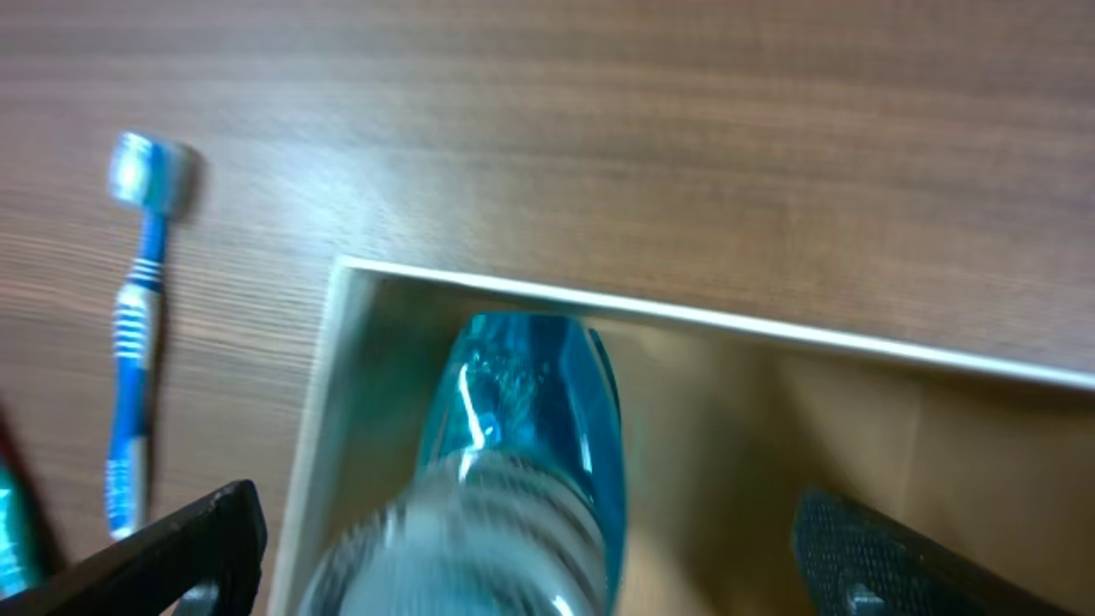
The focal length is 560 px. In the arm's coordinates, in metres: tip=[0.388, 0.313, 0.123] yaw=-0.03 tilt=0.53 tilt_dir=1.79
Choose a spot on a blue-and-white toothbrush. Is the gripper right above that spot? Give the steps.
Blue-and-white toothbrush: at (149, 161)
Going straight down, the gripper lands at: (589, 417)
Offset right in the picture ≈ -0.194 m
Offset up in the picture ≈ 0.110 m
Picture right, in the arm's axes = (cos(yaw), sin(yaw)) = (cos(-0.03), sin(-0.03)) = (1.000, -0.030)
Picture up, in the arm's axes = (-sin(yaw), cos(yaw)) = (0.030, 1.000)
Move = offset right * picture right + offset up * picture up = -0.194 * (1.000, -0.030) + 0.110 * (0.030, 1.000) = (-0.191, 0.116) m
Target = tip + move = (0.388, 0.313) + (-0.191, 0.116) = (0.197, 0.429) m
Distance to move = sqrt((-0.191)^2 + 0.116^2) = 0.223 m
Lined up (within 0.02 m)? 0.223 >= 0.02, so no
